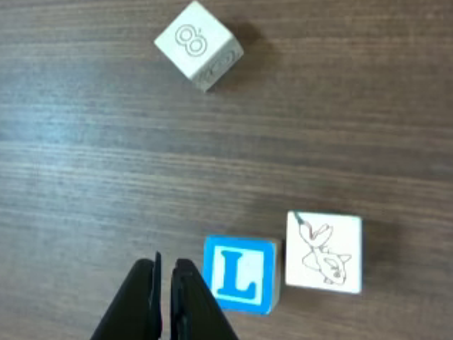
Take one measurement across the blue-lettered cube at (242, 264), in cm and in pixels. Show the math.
True size ≈ 3.1 cm
Endpoints: (239, 311), (244, 238)
Apparent size = √((244 - 239)² + (311 - 238)²) = 73 px
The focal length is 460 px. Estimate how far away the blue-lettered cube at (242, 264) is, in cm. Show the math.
Distance from the camera = focal length · true size / apparent size = 460 · 3.1 / 73 = 19.5 cm
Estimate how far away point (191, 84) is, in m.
0.257
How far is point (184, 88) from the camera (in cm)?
25.8
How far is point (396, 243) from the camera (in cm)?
20.6
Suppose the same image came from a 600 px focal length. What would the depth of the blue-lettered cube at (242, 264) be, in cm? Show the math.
Distance from the camera = focal length · true size / apparent size = 600 · 3.1 / 73 = 25.5 cm
